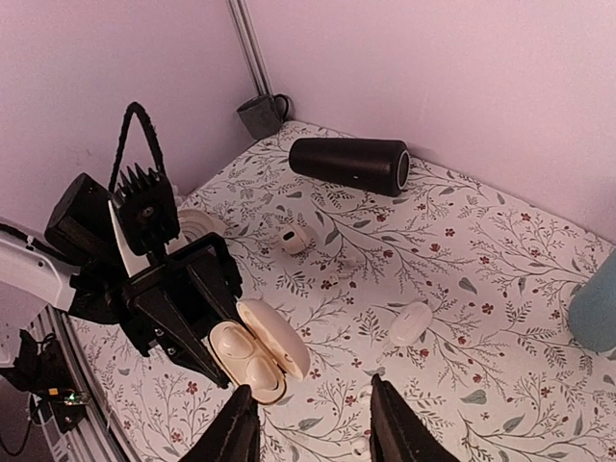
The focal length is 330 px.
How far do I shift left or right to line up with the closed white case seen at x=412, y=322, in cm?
Close to 12.9cm to the right.

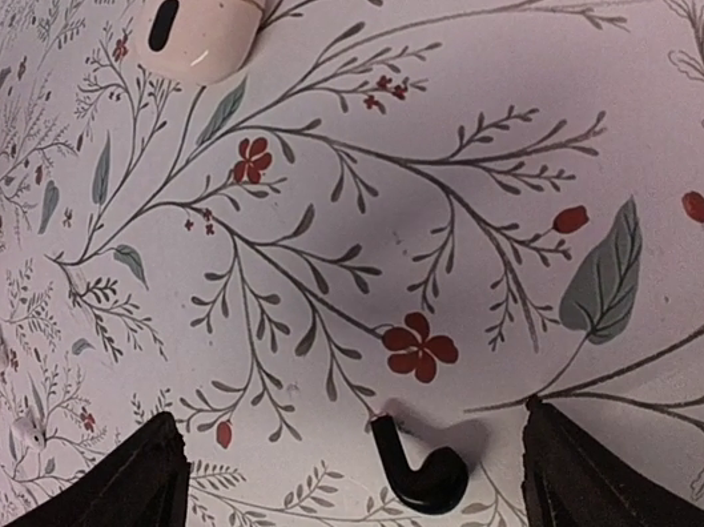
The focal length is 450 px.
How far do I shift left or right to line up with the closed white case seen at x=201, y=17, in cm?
Close to 4.6cm to the left.

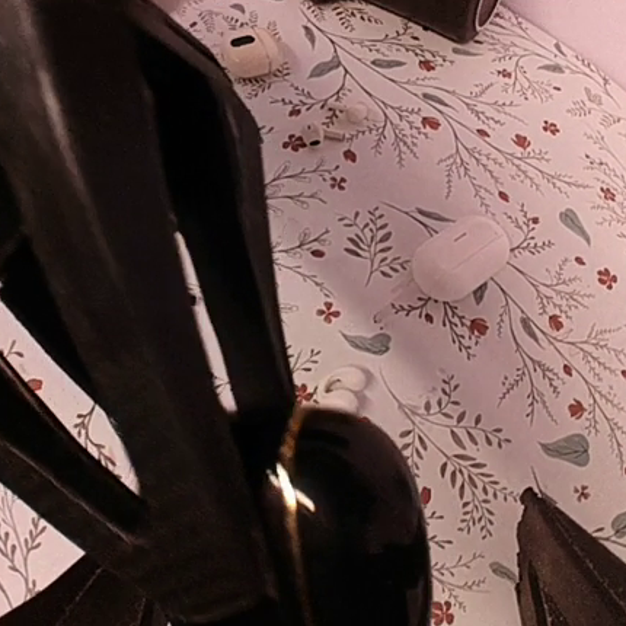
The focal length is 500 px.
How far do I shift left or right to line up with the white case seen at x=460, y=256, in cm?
Close to 7.0cm to the right.

